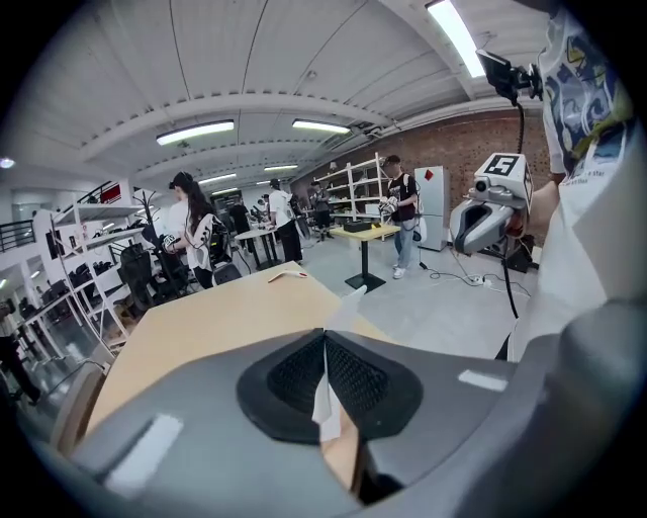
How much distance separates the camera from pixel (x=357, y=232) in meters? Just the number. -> 1.58
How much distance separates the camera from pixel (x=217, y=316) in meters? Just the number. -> 0.54
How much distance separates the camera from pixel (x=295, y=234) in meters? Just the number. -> 2.61
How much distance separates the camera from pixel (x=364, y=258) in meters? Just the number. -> 1.85
